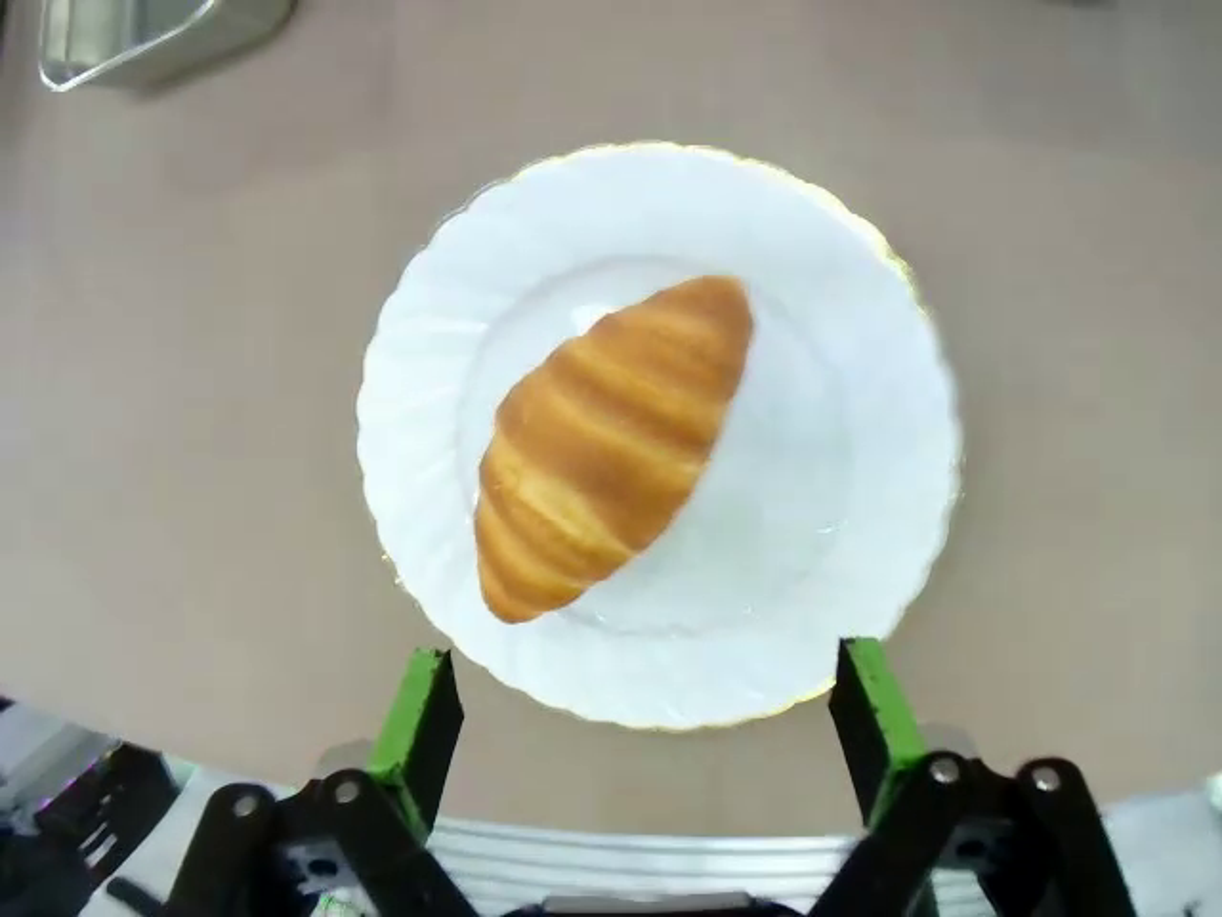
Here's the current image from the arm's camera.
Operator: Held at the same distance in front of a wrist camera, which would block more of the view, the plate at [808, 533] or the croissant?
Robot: The plate
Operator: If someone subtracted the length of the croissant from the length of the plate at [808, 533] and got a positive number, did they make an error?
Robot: No
